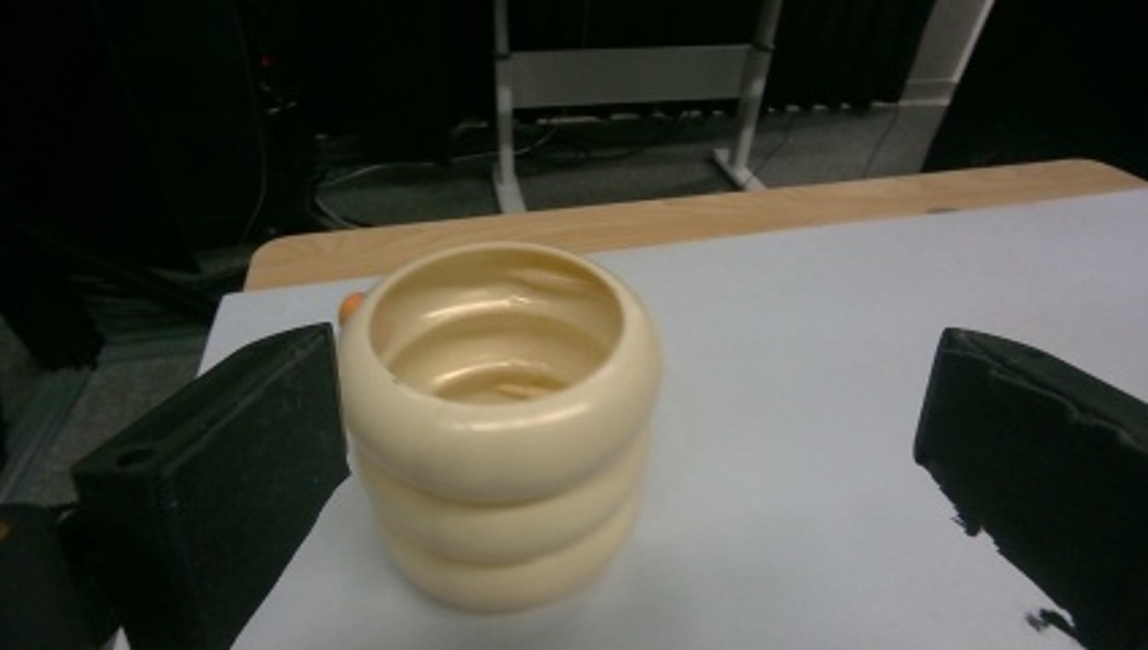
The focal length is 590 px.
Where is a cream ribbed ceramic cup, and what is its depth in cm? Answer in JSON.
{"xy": [499, 353], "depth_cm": 24.9}
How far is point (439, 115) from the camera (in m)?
1.555
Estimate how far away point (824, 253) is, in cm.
40.3
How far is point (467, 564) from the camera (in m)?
0.187
